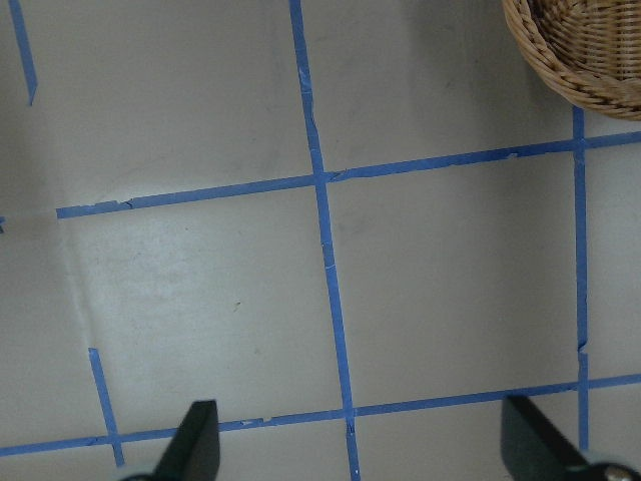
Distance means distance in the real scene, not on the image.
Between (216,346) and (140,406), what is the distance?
10.5 centimetres

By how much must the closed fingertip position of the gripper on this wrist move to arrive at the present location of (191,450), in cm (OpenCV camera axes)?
(-4.5, -0.5, -4.3)

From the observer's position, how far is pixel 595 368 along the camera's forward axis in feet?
1.518

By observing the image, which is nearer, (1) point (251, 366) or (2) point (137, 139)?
(2) point (137, 139)

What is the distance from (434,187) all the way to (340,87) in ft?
0.406

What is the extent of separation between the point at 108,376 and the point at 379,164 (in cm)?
34.0

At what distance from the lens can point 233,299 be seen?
451 mm

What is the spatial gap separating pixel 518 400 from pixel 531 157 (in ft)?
1.100

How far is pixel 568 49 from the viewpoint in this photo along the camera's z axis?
392mm

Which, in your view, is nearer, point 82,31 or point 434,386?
point 82,31

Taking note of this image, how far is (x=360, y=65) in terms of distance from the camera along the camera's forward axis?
40.6cm

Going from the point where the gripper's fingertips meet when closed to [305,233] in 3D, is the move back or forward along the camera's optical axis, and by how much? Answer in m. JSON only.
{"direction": "forward", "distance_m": 0.277}

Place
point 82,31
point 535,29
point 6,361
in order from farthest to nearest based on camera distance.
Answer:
1. point 6,361
2. point 82,31
3. point 535,29

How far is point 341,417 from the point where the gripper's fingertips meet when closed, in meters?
0.339

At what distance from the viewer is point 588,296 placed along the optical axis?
1.468 feet

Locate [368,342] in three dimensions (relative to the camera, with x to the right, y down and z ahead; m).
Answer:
(0.045, 0.100, 0.459)

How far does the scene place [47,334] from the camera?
0.461m

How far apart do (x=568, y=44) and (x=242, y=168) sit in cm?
30.0

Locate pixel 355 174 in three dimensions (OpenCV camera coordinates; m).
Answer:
(0.030, -0.060, 0.426)

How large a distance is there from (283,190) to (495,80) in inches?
8.28

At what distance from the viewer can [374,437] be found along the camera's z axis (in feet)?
1.575

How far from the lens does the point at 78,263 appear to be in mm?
446

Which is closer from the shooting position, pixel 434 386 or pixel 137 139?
pixel 137 139

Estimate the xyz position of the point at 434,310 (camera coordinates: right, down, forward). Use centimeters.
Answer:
(10.8, 6.7, 45.2)

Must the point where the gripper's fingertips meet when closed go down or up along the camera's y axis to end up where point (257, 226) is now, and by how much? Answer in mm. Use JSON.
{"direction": "up", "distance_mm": 70}

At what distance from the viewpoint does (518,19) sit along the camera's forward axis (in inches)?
13.08

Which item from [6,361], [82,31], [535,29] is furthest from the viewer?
[6,361]
